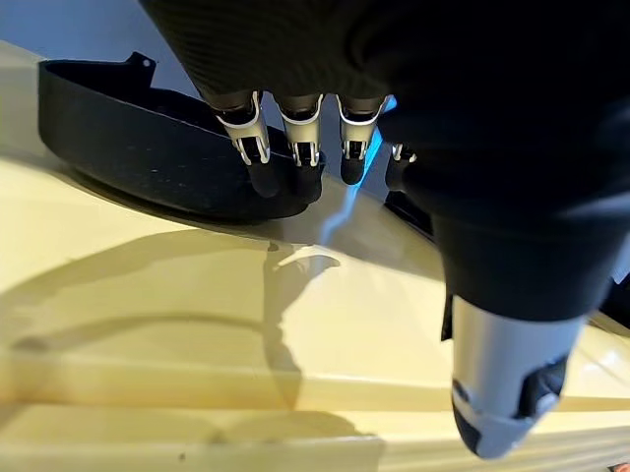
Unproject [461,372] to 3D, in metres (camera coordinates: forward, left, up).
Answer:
(0.072, -0.033, -0.028)

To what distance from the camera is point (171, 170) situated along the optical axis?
0.502 ft

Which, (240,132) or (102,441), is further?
(240,132)

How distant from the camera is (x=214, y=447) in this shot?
0.238 feet

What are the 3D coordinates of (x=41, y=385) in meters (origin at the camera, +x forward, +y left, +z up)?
(0.069, 0.063, -0.030)

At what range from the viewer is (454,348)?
7.4cm

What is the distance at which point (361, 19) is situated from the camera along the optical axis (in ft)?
0.174

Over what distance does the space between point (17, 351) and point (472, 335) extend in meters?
0.101

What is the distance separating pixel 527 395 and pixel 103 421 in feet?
0.305

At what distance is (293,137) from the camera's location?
16.0 cm

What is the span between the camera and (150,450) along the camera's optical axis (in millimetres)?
66

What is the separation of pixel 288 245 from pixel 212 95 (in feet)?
0.354

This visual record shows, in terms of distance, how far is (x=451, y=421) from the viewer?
11.4 cm

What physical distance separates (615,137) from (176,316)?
11.0cm

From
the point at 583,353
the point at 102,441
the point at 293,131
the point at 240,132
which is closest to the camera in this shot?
the point at 102,441

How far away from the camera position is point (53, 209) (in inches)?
4.98

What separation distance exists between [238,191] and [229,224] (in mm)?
25

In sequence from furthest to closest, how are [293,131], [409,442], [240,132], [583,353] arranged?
[583,353] → [293,131] → [240,132] → [409,442]

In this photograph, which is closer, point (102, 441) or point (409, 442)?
point (102, 441)

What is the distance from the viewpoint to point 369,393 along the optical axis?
10.7cm

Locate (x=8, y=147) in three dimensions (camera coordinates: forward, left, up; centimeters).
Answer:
(16.2, 16.6, 5.7)

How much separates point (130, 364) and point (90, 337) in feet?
0.044

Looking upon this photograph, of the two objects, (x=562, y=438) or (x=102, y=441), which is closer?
(x=102, y=441)
